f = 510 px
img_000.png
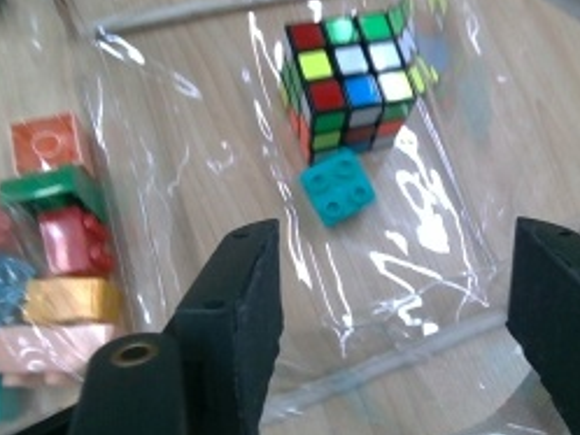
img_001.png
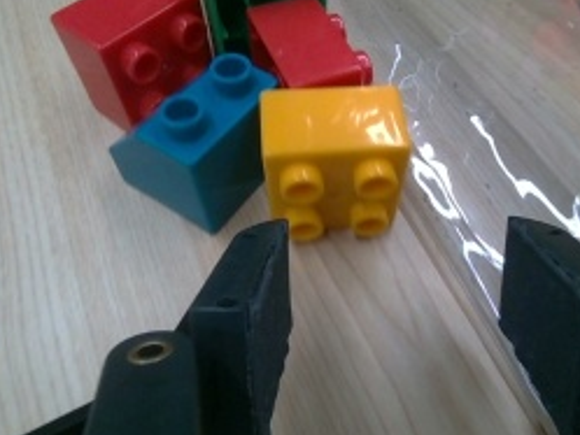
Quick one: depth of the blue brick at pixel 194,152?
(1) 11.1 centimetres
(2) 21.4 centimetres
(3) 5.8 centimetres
1
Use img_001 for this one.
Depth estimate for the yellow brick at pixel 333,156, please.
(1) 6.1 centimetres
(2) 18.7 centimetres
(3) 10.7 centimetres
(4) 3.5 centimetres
3
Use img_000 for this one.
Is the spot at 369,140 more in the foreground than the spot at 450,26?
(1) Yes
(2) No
1
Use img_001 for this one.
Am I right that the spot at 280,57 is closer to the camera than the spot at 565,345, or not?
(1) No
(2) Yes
1
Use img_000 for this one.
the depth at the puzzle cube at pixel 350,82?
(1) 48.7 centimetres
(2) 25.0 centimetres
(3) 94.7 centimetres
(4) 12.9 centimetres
2
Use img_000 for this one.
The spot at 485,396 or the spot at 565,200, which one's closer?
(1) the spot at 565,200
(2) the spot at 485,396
2
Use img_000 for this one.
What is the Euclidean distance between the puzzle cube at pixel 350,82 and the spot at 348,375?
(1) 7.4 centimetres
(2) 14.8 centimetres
2
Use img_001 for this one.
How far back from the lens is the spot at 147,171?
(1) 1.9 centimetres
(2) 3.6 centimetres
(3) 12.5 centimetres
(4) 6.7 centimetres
3
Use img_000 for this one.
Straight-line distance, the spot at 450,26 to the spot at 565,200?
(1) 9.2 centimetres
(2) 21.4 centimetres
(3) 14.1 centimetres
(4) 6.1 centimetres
3
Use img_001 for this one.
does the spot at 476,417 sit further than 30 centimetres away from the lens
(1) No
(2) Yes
1
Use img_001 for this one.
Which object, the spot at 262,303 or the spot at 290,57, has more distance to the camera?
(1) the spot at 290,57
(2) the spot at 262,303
1
